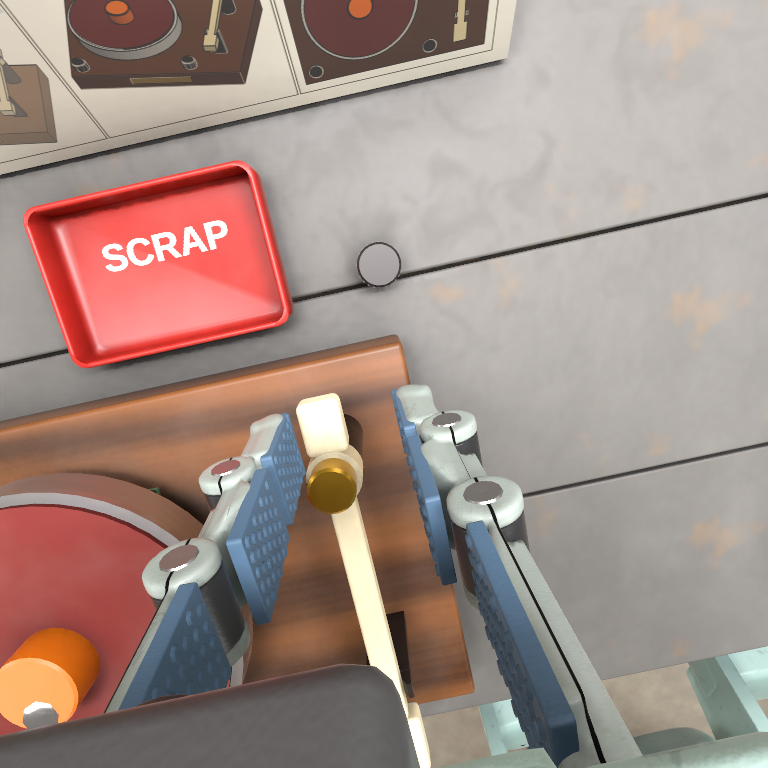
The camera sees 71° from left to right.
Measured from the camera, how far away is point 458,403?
323 mm

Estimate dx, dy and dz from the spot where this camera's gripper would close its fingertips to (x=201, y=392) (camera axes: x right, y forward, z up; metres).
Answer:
(-0.083, 0.106, 0.019)

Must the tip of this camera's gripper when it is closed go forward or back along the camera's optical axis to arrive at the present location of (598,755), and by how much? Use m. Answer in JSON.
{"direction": "back", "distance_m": 0.104}

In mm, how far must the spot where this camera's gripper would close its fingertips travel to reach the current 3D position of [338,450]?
53

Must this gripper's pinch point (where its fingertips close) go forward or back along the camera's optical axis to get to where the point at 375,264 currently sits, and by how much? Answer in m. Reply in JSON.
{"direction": "forward", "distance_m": 0.117}

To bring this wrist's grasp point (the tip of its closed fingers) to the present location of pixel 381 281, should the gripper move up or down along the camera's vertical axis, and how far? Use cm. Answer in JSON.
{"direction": "up", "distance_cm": 7.9}

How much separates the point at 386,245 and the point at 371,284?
22 mm

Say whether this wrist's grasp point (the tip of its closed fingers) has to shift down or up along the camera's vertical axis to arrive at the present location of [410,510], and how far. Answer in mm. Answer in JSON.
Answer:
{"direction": "down", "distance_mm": 46}

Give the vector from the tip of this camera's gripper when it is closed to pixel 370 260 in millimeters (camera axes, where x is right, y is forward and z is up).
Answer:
(5, 117, 90)

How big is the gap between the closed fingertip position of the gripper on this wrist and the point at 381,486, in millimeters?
125

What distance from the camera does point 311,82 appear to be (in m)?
0.268

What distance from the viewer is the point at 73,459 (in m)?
0.283

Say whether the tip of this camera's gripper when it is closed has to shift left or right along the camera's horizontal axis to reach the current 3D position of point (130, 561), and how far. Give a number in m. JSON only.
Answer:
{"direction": "left", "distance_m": 0.106}

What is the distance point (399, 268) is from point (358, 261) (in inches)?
0.88

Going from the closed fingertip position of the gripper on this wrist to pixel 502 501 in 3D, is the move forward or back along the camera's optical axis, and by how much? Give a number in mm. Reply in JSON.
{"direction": "back", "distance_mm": 62}

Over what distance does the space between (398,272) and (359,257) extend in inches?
0.88

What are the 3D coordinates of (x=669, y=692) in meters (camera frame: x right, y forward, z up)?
(0.752, 1.407, -0.812)

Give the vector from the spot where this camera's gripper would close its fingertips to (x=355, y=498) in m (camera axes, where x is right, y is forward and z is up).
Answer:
(-0.001, 0.063, -0.026)

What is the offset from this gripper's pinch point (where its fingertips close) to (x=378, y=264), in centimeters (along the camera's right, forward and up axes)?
(0.9, 11.7, 8.8)

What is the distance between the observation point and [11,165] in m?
0.279
